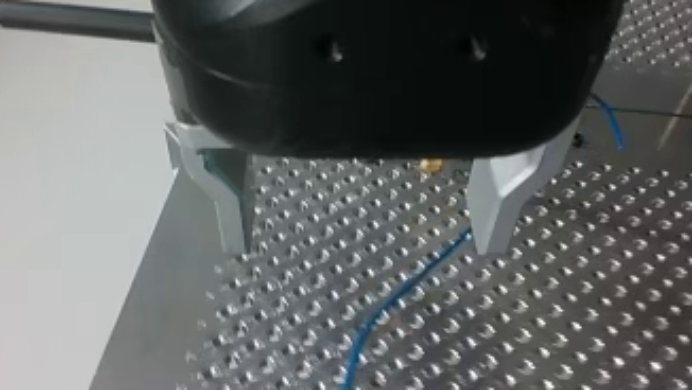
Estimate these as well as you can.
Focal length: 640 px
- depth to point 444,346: 36.9 cm
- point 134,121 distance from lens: 153.2 cm
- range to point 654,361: 36.9 cm
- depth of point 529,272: 40.9 cm
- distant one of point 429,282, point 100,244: Point 100,244
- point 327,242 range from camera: 41.8 cm
